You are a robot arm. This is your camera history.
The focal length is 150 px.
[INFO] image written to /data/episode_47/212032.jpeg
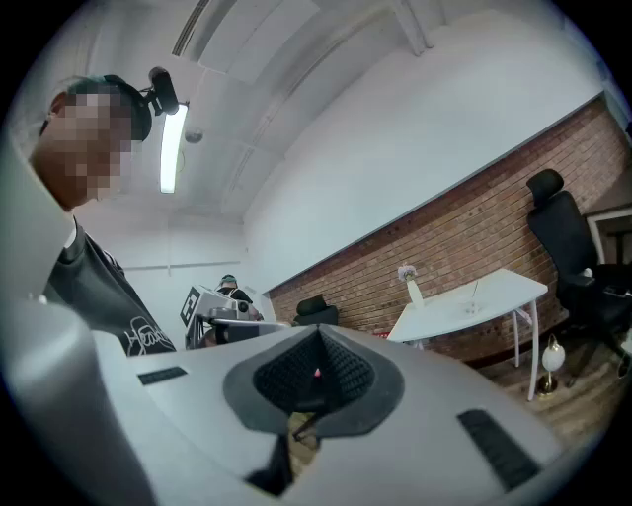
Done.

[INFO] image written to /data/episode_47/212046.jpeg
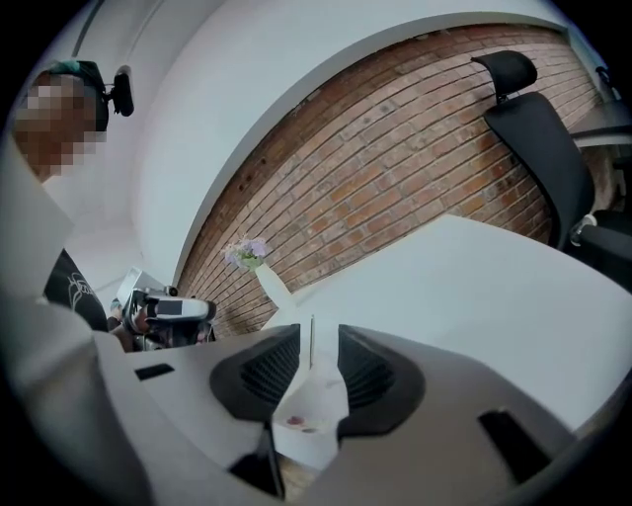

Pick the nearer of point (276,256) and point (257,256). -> Point (257,256)
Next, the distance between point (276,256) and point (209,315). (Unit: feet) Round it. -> 2 ft
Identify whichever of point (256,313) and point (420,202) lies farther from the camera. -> Point (256,313)
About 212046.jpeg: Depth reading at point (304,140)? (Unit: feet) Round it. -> 2 ft
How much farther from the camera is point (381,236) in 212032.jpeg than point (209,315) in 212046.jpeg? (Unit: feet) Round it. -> 4 ft
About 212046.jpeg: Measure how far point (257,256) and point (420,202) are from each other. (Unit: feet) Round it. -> 2 ft
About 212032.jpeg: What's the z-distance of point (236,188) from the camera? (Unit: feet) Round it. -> 8 ft
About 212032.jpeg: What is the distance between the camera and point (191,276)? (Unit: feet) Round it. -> 7 ft
